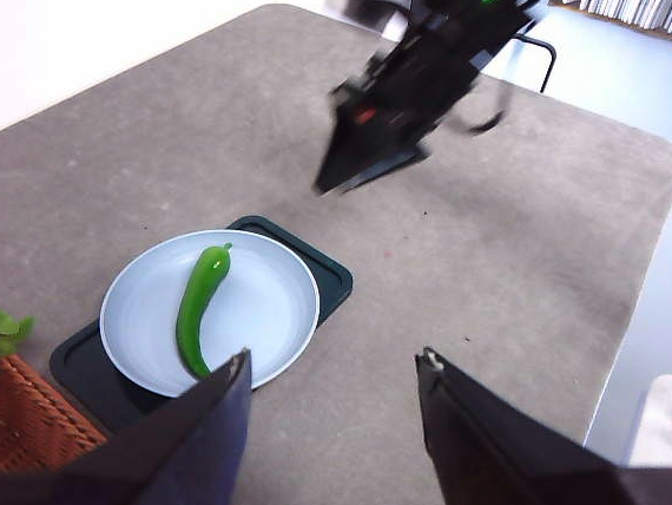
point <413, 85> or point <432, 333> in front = point <413, 85>
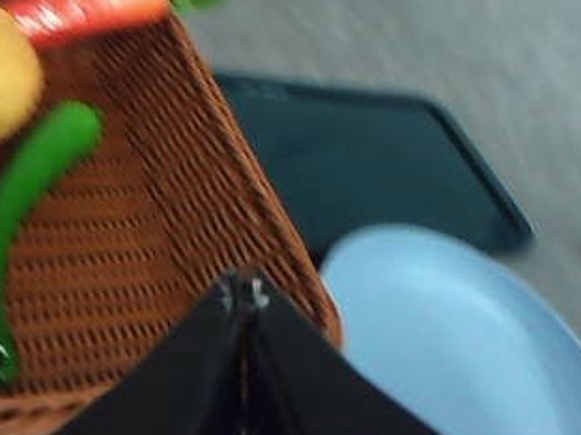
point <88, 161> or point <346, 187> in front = point <88, 161>
